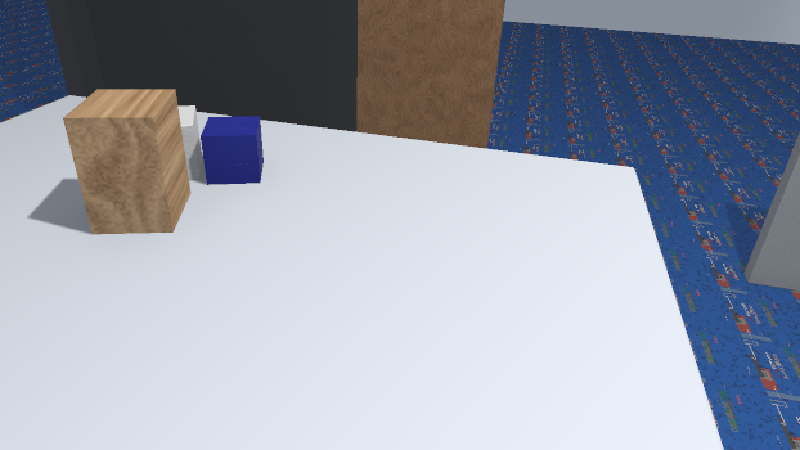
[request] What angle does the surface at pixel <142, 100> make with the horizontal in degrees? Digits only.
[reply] 0
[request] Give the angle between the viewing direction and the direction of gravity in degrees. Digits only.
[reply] 58
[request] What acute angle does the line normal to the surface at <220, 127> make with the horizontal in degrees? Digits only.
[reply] 90
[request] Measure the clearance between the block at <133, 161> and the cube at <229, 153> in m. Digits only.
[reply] 0.014
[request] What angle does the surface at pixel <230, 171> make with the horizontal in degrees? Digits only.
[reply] 90
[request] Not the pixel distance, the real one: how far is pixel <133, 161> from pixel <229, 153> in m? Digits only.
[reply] 0.075
